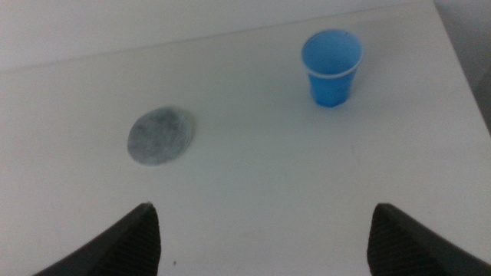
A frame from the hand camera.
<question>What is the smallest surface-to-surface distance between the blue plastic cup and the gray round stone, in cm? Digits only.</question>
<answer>16</answer>
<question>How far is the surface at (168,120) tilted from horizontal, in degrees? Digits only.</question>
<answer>2</answer>
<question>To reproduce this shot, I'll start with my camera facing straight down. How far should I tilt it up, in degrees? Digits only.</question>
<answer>34</answer>
